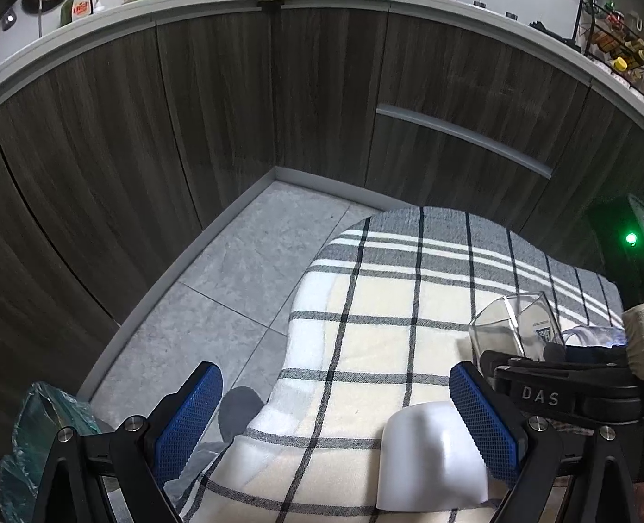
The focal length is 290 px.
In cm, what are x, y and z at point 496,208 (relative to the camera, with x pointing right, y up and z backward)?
(59.1, 19.3, -82.8)

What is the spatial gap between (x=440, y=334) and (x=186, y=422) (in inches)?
8.65

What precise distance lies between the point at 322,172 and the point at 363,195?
18.2cm

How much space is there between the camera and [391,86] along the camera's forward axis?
732 mm

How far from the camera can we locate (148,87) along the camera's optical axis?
1.547 ft

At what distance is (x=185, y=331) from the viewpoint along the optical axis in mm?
753

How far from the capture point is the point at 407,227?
0.323m

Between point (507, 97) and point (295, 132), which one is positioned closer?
point (507, 97)

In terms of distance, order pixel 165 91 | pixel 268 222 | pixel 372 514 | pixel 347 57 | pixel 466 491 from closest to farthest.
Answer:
pixel 466 491 → pixel 372 514 → pixel 165 91 → pixel 347 57 → pixel 268 222

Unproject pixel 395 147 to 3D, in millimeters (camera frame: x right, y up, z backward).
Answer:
(240, 383, -873)

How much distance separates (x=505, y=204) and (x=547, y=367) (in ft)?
2.934

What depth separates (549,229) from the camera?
0.755 m

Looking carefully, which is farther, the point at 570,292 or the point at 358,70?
the point at 358,70

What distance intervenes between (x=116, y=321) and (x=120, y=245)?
218mm

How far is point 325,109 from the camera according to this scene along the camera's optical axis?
0.887m

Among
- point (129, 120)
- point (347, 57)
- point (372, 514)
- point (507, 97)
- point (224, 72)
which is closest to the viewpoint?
point (372, 514)

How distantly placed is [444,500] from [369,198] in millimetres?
1051

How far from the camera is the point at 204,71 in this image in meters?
0.596

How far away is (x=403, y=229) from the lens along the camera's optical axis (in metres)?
0.320

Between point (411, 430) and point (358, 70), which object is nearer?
point (411, 430)

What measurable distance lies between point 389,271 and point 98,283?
67.2 centimetres

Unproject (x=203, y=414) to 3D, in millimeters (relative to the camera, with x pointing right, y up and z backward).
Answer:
(-42, -52, -82)

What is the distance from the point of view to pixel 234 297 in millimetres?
836
